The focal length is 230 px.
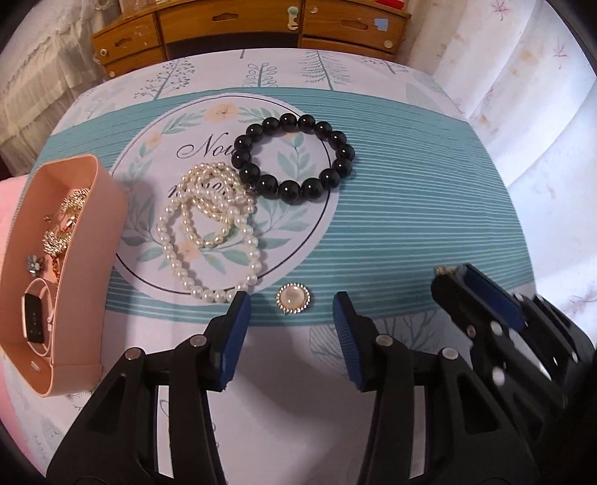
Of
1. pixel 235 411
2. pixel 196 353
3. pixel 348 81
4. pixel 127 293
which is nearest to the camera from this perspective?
pixel 196 353

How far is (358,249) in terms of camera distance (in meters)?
0.146

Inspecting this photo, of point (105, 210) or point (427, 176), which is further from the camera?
point (427, 176)

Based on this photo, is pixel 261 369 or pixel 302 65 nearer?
pixel 261 369

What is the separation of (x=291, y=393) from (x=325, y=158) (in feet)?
0.548

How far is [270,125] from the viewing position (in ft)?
0.564

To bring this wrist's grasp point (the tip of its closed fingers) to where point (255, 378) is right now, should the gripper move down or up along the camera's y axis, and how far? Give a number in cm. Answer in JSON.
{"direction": "down", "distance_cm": 4.7}

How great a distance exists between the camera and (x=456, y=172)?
18.6cm

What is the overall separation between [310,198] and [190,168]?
9.7cm

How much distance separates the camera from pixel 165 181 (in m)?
0.158

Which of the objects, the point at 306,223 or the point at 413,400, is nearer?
the point at 413,400

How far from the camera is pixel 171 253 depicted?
5.25 inches

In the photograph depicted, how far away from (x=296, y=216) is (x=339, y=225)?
0.097ft

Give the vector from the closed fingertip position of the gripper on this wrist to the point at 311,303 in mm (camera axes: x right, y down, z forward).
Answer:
(11, 6, 0)

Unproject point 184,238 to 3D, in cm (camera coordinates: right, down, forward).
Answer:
(-7.2, 0.3, 14.1)

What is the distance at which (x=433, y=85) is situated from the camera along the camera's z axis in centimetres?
26.6

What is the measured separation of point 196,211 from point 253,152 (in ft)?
0.214

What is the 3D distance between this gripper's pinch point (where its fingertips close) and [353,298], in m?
0.037

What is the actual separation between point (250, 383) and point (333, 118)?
0.224 m

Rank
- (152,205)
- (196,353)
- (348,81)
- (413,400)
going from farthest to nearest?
(348,81)
(152,205)
(196,353)
(413,400)

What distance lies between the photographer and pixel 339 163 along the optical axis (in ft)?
0.518

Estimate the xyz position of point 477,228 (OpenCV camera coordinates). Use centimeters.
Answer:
(17.1, -0.6, 16.2)

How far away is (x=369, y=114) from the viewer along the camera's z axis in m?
0.205

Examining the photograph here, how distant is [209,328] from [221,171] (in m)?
0.111

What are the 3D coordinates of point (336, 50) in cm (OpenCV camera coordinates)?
(14.8, -62.7, 58.5)

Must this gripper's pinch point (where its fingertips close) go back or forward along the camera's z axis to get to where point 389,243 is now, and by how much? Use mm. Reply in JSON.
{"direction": "forward", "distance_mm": 19}

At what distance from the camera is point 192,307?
0.408 feet
